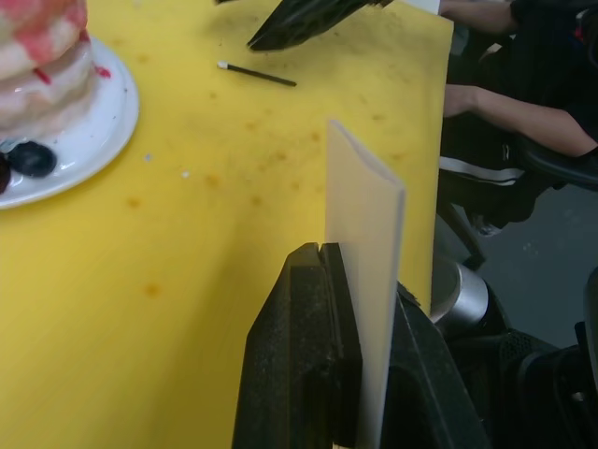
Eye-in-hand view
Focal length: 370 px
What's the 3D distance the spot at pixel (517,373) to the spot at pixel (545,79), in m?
0.873 m or so.
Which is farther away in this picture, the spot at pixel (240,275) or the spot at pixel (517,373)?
Probably the spot at pixel (517,373).
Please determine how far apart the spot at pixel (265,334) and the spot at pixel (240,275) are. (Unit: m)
Close to 0.075 m.
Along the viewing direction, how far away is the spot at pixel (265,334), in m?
Somewhere near 0.063 m.
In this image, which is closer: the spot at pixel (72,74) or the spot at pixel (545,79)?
the spot at pixel (72,74)
